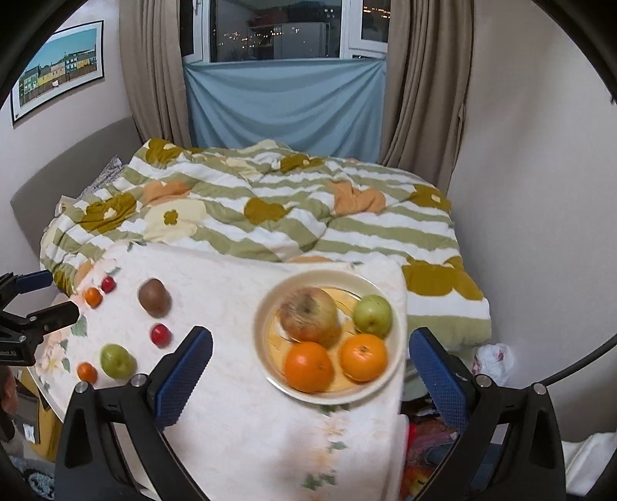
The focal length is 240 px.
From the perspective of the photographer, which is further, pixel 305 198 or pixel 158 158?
pixel 158 158

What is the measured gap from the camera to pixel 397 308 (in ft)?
1.099

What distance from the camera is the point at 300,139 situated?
4.591 feet

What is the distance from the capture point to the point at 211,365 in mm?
279

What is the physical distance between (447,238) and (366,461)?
0.752 m

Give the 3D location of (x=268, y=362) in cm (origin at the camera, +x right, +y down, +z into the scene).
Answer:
(-5.0, 12.2, 27.1)

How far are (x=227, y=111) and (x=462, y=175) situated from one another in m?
1.500

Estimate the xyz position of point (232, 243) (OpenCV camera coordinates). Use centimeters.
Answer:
(-24.1, -6.2, 71.9)

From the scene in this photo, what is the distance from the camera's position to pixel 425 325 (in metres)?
0.462

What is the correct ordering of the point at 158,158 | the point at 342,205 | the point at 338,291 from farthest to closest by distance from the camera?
1. the point at 158,158
2. the point at 342,205
3. the point at 338,291

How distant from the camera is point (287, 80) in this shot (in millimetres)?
1124

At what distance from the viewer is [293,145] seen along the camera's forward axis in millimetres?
1439

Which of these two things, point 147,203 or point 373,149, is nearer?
point 147,203

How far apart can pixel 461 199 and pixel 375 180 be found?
46.5cm

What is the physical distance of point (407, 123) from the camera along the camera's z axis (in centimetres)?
103.8

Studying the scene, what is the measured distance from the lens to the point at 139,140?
4.129 feet

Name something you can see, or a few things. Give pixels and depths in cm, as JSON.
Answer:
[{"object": "big red-yellow apple", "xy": [309, 314], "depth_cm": 26.9}, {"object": "cream plate", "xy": [263, 340], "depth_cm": 29.6}, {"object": "brown kiwi", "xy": [154, 295], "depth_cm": 31.2}, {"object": "plastic bag", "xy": [490, 358], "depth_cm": 51.4}, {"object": "green apple", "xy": [373, 314], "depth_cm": 28.5}]

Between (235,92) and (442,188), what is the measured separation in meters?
1.432
